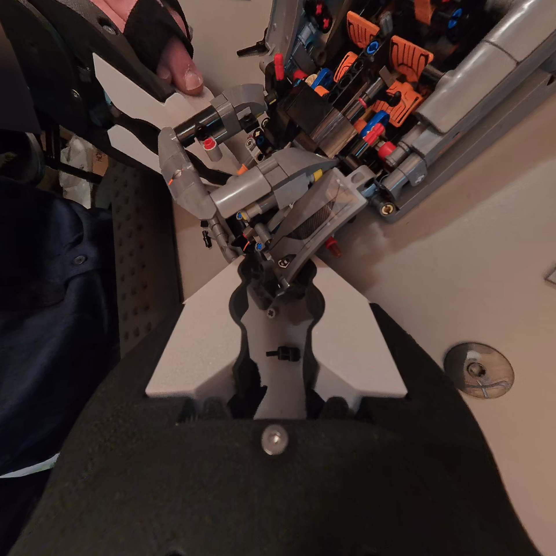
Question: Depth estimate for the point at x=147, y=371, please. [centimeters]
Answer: The camera is 6.7 cm from the point at x=147, y=371.

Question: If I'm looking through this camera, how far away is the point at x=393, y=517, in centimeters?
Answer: It's about 4.0 cm away.

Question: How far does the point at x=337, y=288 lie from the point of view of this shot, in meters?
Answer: 0.102 m from the camera.

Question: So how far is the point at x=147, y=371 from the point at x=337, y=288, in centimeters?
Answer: I get 7.6 cm.

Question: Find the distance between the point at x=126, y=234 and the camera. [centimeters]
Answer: 26.5 cm from the camera.

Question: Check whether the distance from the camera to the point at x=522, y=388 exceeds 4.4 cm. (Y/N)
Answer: Y

